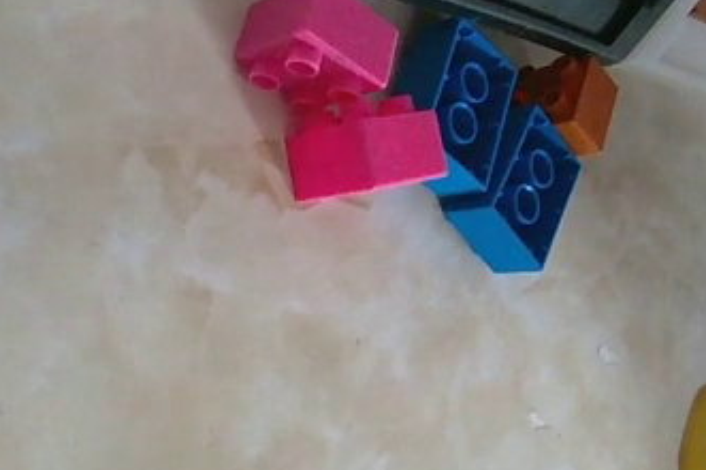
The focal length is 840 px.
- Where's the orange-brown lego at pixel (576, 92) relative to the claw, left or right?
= right
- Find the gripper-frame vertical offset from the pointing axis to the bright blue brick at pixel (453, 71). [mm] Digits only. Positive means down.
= 33
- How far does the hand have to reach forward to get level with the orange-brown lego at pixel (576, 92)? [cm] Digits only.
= 19
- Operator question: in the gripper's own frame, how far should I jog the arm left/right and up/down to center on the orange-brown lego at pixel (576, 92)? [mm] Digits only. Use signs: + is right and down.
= 108, 47
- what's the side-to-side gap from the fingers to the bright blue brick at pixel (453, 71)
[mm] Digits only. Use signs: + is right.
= 60
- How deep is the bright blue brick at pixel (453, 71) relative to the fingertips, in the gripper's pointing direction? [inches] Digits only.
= 7
